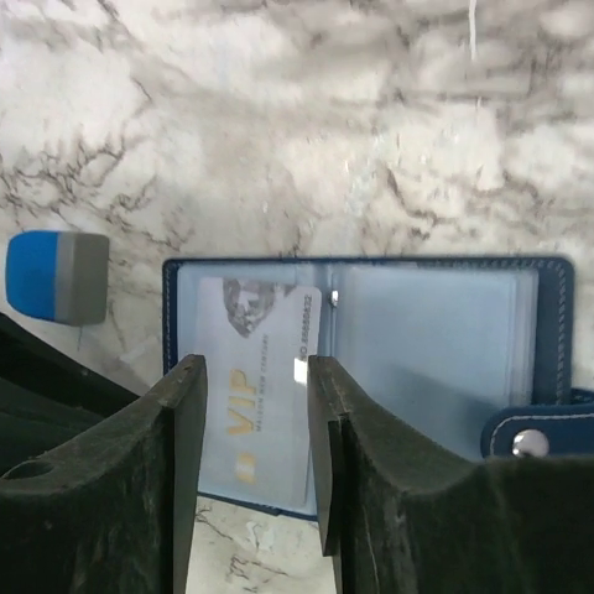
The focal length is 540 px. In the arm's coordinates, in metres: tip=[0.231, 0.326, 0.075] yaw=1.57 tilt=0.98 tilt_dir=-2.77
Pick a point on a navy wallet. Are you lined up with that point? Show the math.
Navy wallet: at (400, 334)
Going straight down, the gripper lands at: (341, 349)
Error right in the picture ≈ 0.026 m
Error up in the picture ≈ 0.007 m
Picture right, in the arm's axes = (cos(yaw), sin(yaw)) = (cos(1.57), sin(1.57)) = (0.001, 1.000)
Picture up, in the arm's axes = (-sin(yaw), cos(yaw)) = (-1.000, 0.001)
Move = error right * picture right + error up * picture up = 0.026 * (0.001, 1.000) + 0.007 * (-1.000, 0.001) = (-0.007, 0.026) m
Target = tip + move = (0.231, 0.326) + (-0.007, 0.026) = (0.224, 0.352) m
Length of the move = sqrt((-0.007)^2 + 0.026^2) = 0.027 m
Lined up (within 0.02 m)? 0.027 >= 0.02, so no
